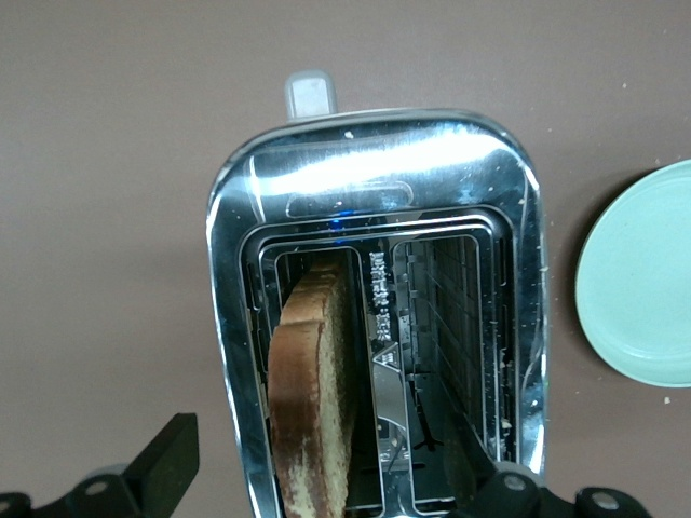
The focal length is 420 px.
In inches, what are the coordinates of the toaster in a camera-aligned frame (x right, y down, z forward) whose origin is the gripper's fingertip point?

[1.6, -3.6, 0.4]

